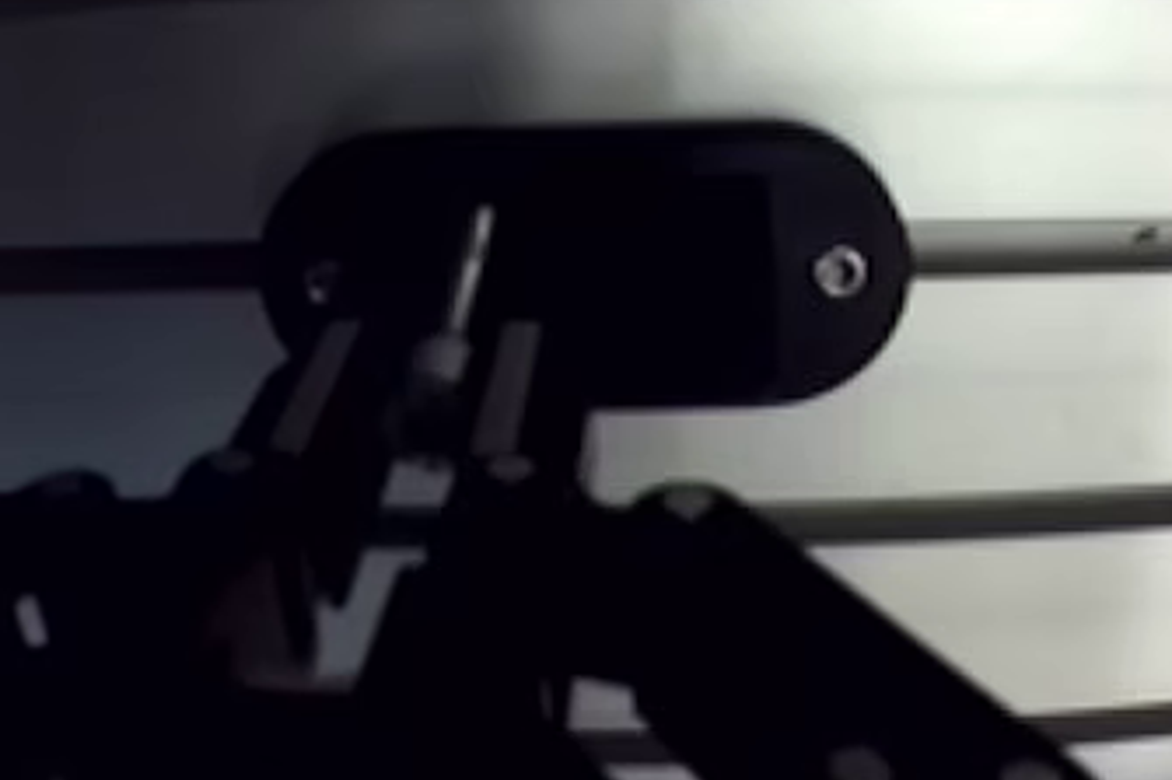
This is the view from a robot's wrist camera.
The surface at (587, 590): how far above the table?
95 mm
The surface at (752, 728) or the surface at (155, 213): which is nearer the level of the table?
The surface at (155, 213)
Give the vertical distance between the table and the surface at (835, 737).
124 mm
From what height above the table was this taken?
209 mm
